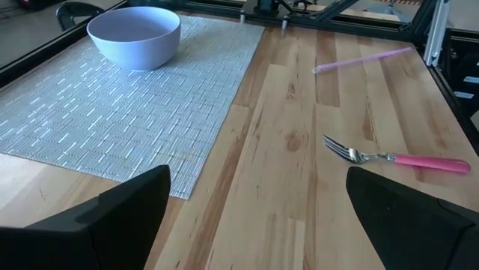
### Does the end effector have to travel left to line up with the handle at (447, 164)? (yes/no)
No.

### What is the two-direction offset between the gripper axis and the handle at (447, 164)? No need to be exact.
Right: 10 inches and down: 3 inches.

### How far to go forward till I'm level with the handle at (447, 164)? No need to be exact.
7 inches.

